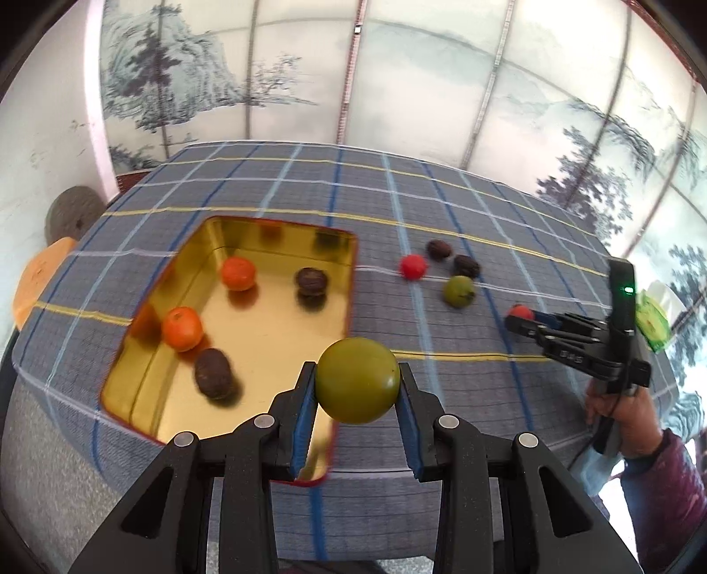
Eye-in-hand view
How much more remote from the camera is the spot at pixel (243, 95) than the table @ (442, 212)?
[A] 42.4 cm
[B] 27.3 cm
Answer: [A] 42.4 cm
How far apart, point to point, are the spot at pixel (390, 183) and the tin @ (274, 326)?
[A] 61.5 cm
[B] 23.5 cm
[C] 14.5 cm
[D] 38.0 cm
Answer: [D] 38.0 cm
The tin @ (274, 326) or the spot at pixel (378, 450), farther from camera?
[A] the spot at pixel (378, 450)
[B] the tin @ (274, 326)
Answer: [B] the tin @ (274, 326)
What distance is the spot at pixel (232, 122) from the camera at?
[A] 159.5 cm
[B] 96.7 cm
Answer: [B] 96.7 cm
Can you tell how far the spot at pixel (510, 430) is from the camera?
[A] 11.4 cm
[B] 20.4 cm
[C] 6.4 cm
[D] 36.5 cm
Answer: [B] 20.4 cm
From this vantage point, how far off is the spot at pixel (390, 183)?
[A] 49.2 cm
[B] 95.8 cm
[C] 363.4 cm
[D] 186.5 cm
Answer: [A] 49.2 cm
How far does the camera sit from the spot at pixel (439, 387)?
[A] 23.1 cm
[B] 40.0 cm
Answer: [A] 23.1 cm
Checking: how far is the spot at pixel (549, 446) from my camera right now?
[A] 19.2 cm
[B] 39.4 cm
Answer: [A] 19.2 cm
